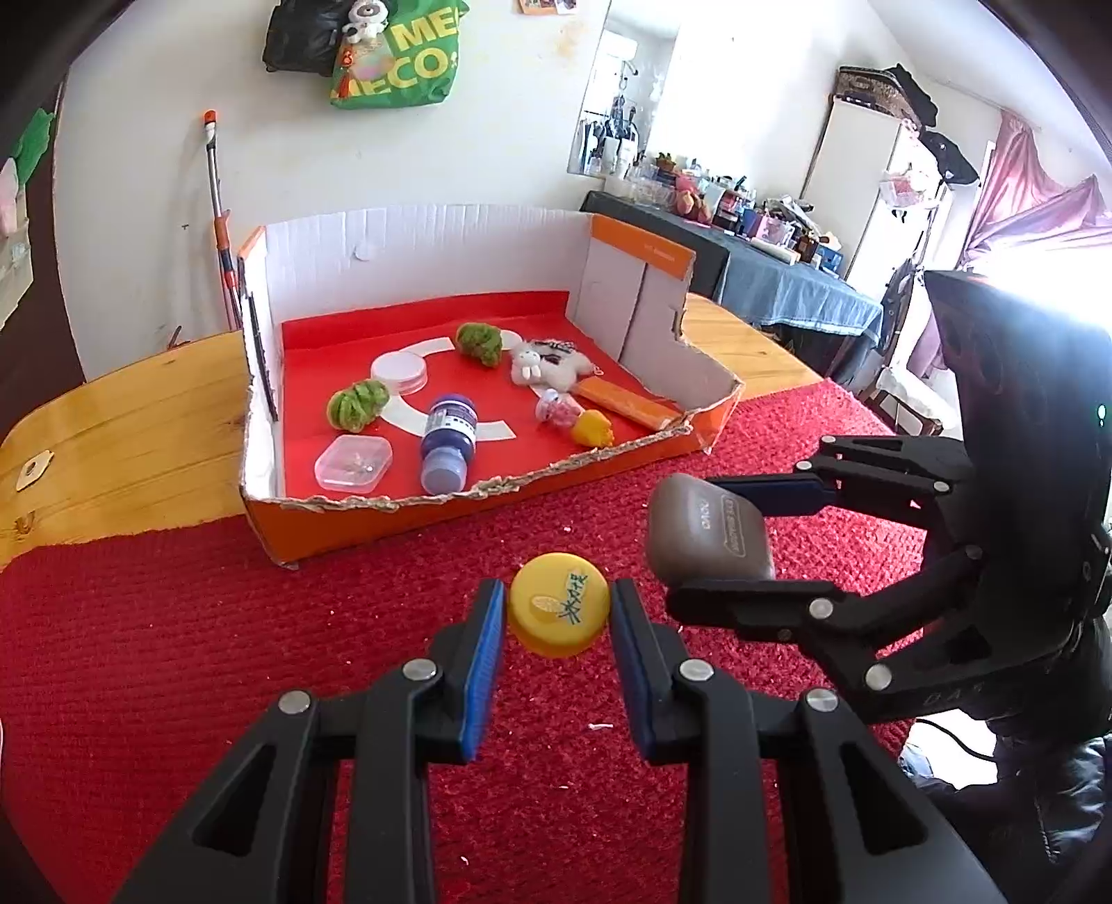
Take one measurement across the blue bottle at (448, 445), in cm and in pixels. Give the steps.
True size ≈ 2.6 cm
Opposite edges: (421, 443), (475, 447)
Apparent size = √((475 − 421)² + (447 − 443)²) = 54 px
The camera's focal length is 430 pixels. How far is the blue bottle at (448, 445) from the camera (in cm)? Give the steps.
Depth = focal length × true size ÷ apparent size = 430 × 2.6 ÷ 54 = 20.7 cm
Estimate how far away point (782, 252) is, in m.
1.063
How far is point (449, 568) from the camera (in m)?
0.182
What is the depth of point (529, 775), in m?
0.126
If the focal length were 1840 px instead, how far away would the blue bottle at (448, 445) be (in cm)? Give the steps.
Depth = focal length × true size ÷ apparent size = 1840 × 2.6 ÷ 54 = 88.6 cm
